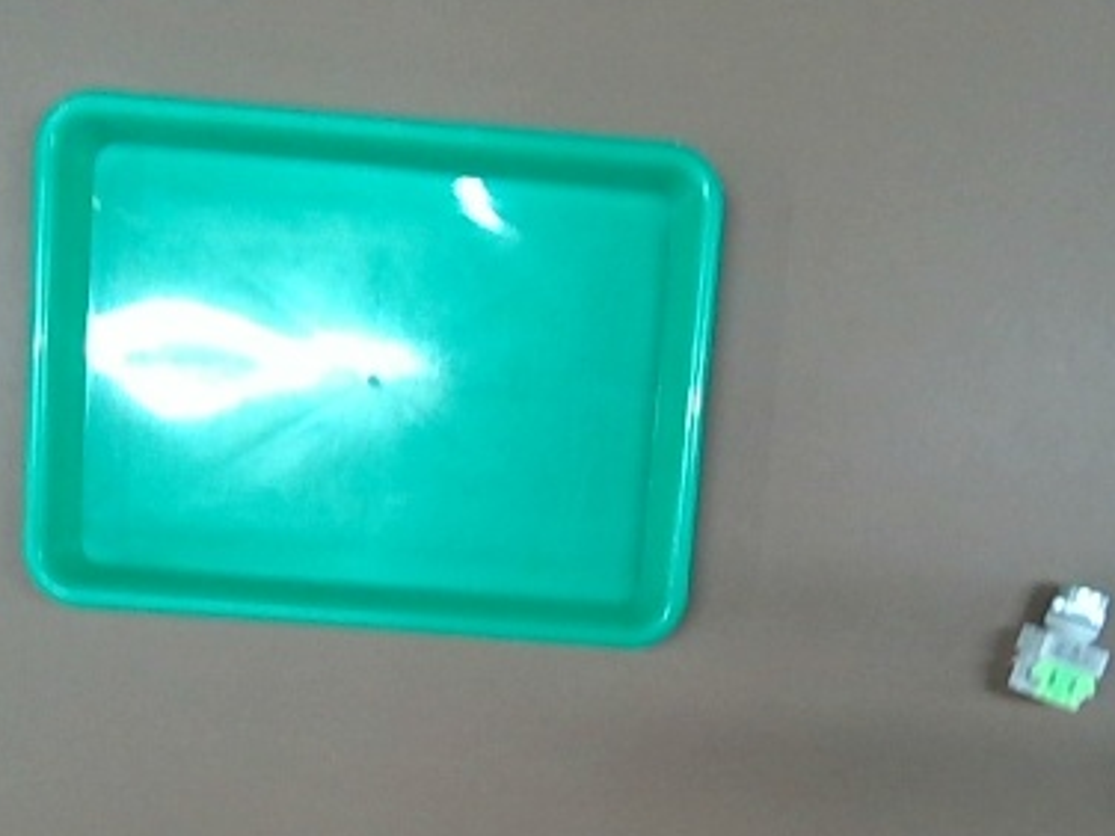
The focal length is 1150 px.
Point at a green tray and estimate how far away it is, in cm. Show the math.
Location: (375, 134)
Opposite edges: (31, 345), (708, 397)
Size in pixels = √((708 − 31)² + (397 − 345)²) = 679 px
Physical size ≈ 33.8 cm
Distance from the camera = focal length × physical size ÷ size in pixels = 1150 × 33.8 ÷ 679 = 57.2 cm
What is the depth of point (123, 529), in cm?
59.9
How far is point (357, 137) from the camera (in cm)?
56.0
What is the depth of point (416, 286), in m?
0.59
